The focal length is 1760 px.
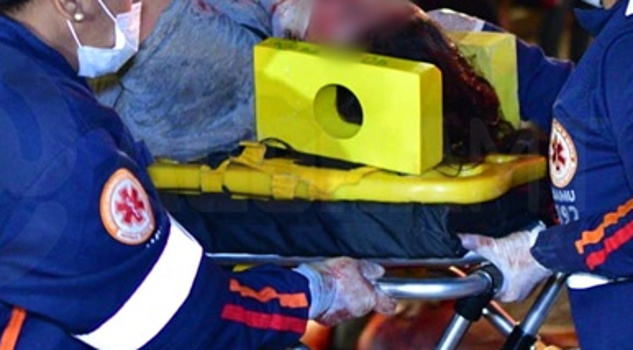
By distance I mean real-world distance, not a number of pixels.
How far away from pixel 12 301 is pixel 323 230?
2.86ft

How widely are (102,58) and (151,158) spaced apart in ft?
1.54

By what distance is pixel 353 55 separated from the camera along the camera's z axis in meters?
3.32

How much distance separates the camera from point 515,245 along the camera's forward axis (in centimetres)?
312

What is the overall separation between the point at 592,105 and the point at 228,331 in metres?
0.64

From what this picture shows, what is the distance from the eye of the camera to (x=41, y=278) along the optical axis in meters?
2.40

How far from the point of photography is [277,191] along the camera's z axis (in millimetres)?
3188

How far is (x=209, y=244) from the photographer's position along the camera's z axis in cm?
321

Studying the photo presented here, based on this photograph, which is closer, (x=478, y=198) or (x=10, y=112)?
(x=10, y=112)

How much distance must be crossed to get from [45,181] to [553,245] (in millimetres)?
805

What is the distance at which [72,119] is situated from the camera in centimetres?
241

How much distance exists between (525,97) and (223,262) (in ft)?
2.36

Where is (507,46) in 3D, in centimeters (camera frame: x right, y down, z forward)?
(37, -25, 343)

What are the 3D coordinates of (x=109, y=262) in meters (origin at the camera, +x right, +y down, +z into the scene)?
(-0.28, 0.12, 2.41)

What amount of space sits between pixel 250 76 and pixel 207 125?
0.13 metres

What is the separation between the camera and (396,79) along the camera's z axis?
10.4ft

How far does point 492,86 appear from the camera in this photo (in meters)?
3.42

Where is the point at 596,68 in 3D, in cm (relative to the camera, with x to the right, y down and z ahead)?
(42, -16, 265)

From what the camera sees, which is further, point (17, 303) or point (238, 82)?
point (238, 82)

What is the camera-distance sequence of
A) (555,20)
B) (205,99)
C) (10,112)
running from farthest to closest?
1. (555,20)
2. (205,99)
3. (10,112)

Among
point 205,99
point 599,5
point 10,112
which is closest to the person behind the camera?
point 10,112

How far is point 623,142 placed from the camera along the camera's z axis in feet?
8.44

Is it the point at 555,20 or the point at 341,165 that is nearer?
the point at 341,165
